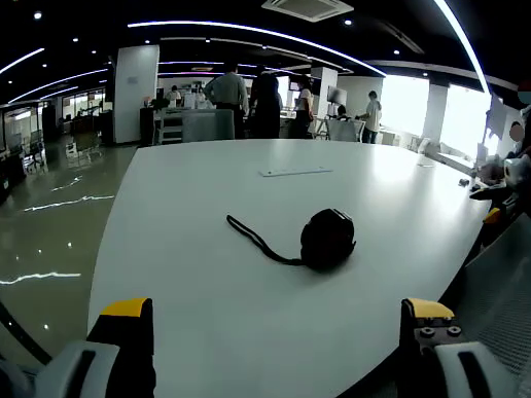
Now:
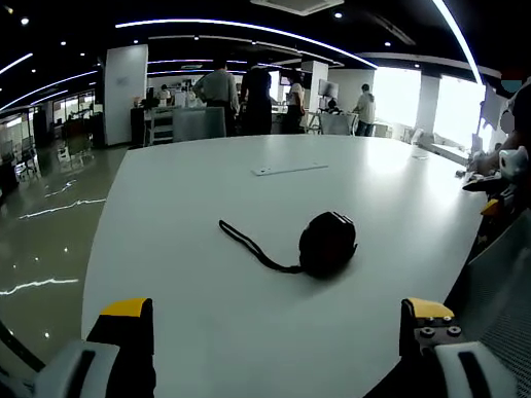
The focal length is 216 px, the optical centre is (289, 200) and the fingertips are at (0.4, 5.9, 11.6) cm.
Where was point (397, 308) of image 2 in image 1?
[397, 307]
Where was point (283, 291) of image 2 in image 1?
[284, 284]
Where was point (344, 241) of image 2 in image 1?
[344, 237]
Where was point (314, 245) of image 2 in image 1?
[315, 239]
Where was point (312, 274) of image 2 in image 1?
[312, 267]
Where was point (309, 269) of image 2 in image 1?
[309, 263]
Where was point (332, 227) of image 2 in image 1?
[332, 223]
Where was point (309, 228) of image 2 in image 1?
[310, 224]
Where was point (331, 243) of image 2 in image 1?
[331, 238]
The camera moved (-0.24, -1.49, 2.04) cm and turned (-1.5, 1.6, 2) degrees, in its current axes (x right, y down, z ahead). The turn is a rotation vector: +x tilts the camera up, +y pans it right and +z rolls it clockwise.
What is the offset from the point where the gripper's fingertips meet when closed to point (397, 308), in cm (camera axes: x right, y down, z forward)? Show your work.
Match in image 1: (397, 307)
Lens distortion: too large to triangulate
Estimated depth ≈ 25.7 cm
Right of the camera ≈ 15.9 cm
Down from the camera ≈ 15.6 cm
Offset = (right, down, depth) − fingertips = (15.9, 15.6, 25.7) − (0.4, 5.9, 11.6) = (15.5, 9.7, 14.1) cm
Between the fingers? no
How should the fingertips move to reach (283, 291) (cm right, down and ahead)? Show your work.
Match in image 1: (284, 284)
Lens distortion: too large to triangulate
Estimated depth ≈ 28.3 cm
Right of the camera ≈ -0.8 cm
Down from the camera ≈ 12.7 cm
Offset = (right, down, depth) − fingertips = (-0.8, 12.7, 28.3) − (0.4, 5.9, 11.6) = (-1.2, 6.8, 16.7) cm
Between the fingers? no
